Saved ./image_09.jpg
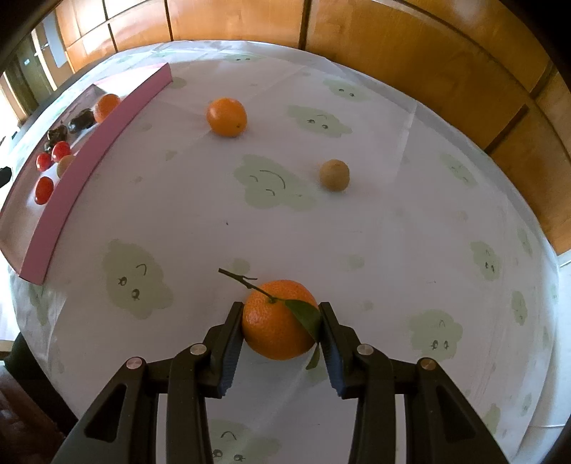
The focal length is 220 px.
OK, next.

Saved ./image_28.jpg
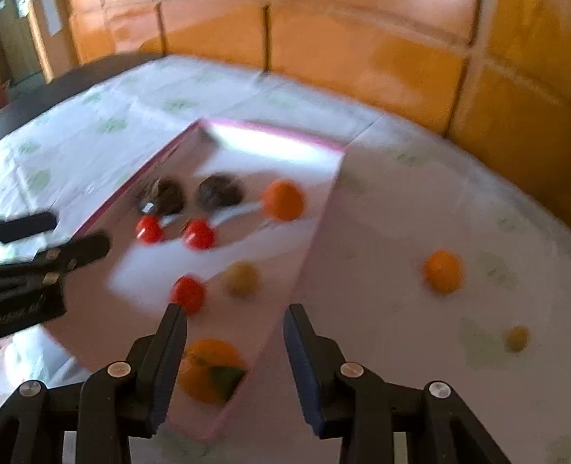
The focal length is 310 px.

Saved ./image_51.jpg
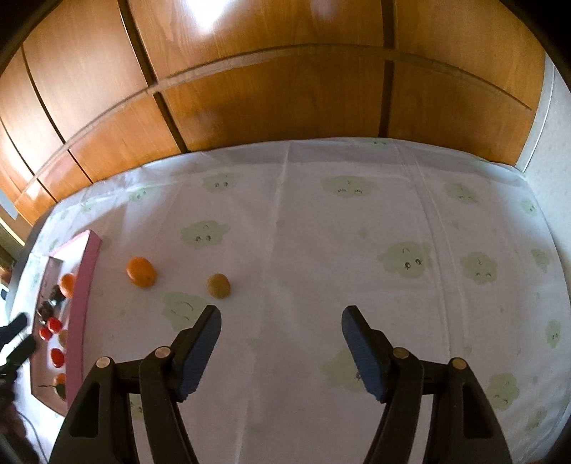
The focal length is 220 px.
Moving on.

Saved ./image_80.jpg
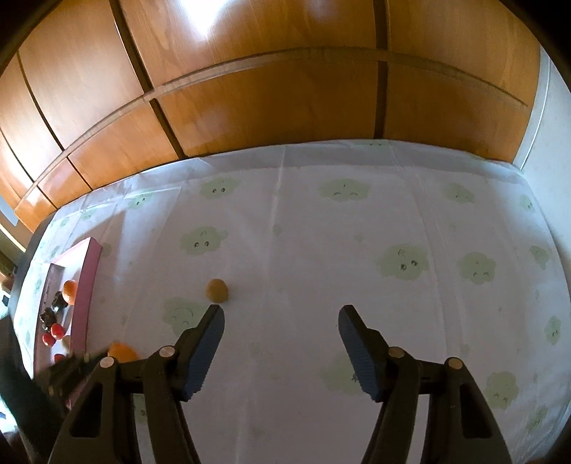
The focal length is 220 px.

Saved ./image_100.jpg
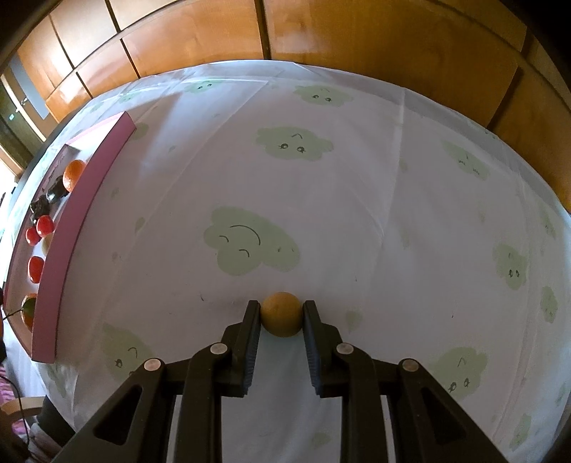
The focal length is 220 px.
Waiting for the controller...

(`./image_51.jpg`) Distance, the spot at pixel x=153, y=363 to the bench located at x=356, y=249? Just about 19.9 cm.
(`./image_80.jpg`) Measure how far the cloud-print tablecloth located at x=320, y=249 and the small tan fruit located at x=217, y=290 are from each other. 11.2 cm
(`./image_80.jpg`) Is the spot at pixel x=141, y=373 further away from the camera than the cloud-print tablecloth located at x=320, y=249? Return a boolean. False
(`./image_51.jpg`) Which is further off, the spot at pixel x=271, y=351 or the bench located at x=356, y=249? It would be the bench located at x=356, y=249.
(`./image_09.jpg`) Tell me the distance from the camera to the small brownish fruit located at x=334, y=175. 14.8 cm from the camera.
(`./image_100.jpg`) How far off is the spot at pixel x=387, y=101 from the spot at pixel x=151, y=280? Roughly 29.5 cm in a straight line.
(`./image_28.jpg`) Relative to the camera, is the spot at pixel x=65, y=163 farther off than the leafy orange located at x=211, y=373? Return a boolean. True
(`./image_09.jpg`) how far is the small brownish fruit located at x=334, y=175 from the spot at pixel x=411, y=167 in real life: It comes to 10.1 cm.
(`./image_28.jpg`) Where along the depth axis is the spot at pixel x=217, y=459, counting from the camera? The spot at pixel x=217, y=459 sits about 15.1 cm away.
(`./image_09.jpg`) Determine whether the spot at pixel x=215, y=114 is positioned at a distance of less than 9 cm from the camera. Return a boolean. False
